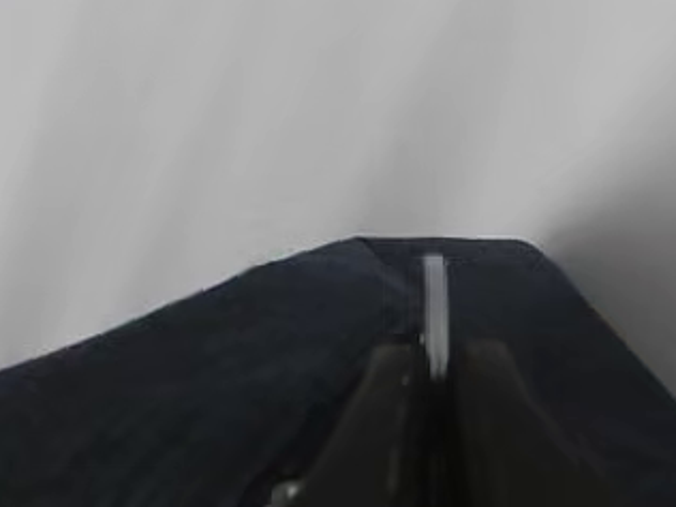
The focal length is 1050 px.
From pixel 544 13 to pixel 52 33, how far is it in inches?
14.57

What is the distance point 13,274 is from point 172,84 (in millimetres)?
164

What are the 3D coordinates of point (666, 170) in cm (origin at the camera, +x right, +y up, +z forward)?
(8.4, 2.1, 26.3)

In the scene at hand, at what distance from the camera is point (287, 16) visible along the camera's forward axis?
1.357 ft

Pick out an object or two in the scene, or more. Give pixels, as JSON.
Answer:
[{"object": "ring", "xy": [435, 319]}]

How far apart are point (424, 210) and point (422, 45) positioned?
0.189ft

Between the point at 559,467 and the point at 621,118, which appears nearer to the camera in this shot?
the point at 559,467

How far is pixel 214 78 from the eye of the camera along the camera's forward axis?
0.450 meters

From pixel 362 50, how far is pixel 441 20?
0.041 metres

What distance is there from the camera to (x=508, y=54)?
1.031 feet

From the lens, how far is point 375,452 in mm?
93

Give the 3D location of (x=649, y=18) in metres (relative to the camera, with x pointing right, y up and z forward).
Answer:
(0.084, 0.063, 0.274)

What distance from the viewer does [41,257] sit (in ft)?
1.820

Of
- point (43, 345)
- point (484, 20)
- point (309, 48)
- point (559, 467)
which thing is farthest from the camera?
point (43, 345)

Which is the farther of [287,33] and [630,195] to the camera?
[287,33]

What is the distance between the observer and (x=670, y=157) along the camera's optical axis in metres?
0.262

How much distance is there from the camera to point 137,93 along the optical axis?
504 millimetres

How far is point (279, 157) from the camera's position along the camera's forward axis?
40.2cm
